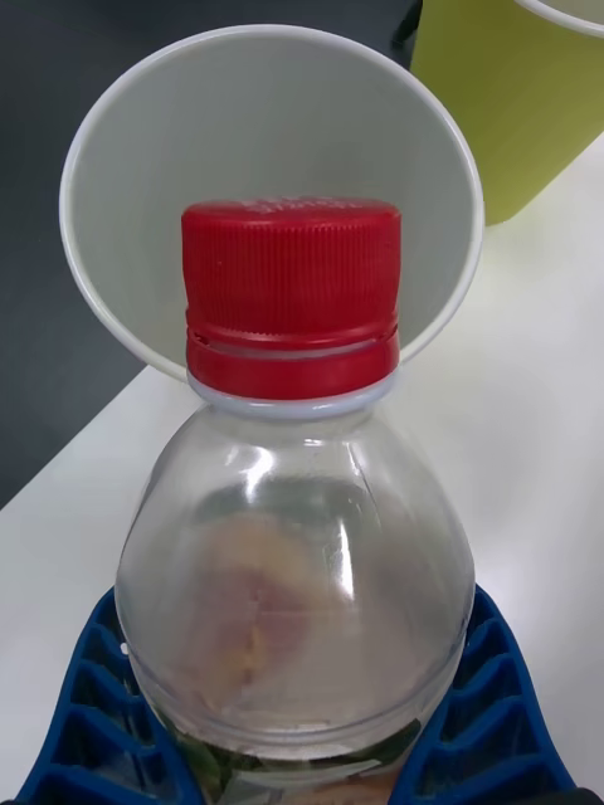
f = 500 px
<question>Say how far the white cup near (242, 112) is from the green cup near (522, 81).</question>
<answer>Around 18.8 cm.</answer>
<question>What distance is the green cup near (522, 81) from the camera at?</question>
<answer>Roughly 32.6 cm from the viewpoint.</answer>
